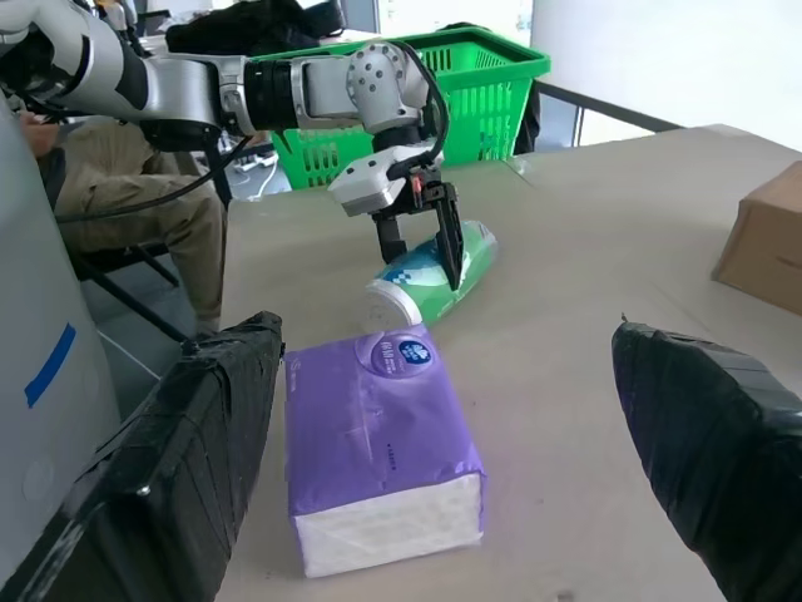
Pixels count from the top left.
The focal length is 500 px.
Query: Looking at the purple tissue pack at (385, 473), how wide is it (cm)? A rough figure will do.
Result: 9 cm
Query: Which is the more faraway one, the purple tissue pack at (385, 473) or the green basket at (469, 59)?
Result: the green basket
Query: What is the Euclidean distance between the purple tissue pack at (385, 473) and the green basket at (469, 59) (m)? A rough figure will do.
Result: 0.75 m
